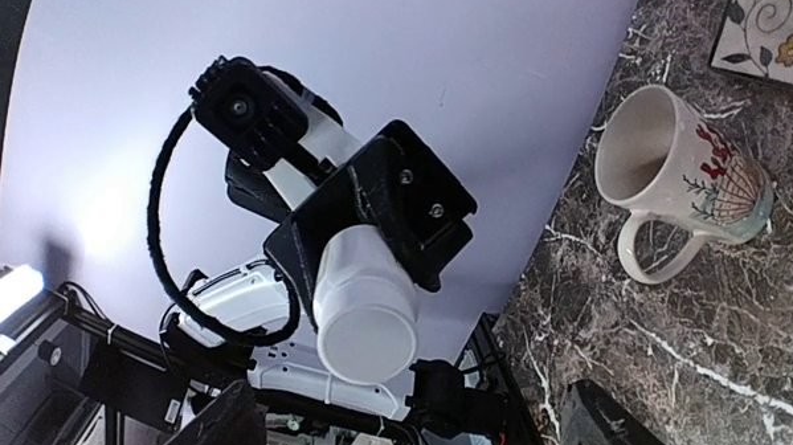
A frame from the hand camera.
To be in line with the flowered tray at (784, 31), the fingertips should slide 0.335m to the right.
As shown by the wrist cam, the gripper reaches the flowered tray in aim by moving up.
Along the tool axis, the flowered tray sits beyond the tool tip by 0.265m.
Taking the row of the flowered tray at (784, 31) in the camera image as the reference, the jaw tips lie below it.
